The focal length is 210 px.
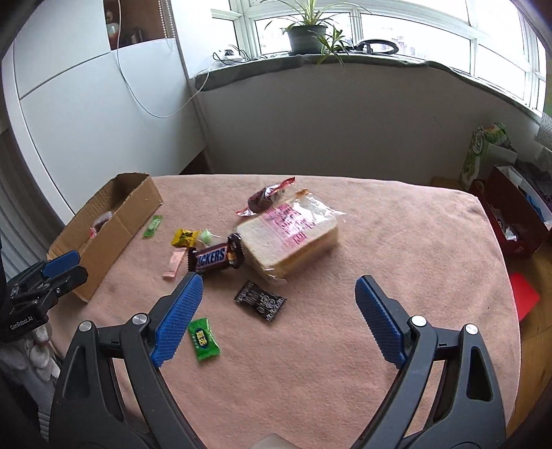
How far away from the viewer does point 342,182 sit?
1.071 feet

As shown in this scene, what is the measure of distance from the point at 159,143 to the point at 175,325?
701 mm

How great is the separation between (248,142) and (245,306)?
0.716 metres

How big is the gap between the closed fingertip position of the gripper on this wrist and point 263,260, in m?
0.078

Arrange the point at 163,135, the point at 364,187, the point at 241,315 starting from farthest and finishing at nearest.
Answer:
1. the point at 163,135
2. the point at 364,187
3. the point at 241,315

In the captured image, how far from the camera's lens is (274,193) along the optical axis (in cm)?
25.9

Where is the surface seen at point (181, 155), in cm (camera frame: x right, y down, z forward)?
(-36.0, -23.9, 72.1)

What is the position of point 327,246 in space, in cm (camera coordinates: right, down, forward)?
(5.7, 3.1, 23.3)

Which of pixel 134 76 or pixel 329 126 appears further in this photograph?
pixel 329 126

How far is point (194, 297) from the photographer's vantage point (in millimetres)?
96

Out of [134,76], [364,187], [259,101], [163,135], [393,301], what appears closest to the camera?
[393,301]

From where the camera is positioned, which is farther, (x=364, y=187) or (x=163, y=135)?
(x=163, y=135)

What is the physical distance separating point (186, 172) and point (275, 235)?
0.795 meters

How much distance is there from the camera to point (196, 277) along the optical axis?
10.3 cm

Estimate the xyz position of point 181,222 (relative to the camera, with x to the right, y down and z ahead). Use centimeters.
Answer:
(-15.4, 0.6, 31.8)

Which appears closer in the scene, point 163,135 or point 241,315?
point 241,315

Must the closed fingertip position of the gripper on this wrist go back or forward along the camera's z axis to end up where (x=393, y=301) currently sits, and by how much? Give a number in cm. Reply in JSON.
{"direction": "back", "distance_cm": 5.0}

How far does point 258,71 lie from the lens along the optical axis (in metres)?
0.586

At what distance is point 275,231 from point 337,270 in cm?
8.1

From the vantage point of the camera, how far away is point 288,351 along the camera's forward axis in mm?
166

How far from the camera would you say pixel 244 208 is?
31.8cm

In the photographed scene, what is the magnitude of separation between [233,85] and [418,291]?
0.779m

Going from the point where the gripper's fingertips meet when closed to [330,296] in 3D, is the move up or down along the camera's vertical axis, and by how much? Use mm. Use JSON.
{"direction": "down", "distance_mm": 43}

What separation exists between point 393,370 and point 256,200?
9.75 inches

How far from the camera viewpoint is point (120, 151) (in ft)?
1.498

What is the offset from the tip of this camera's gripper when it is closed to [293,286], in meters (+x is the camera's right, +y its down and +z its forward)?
(0.016, 0.034, 0.087)

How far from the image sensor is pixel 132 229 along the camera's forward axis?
11.94 inches
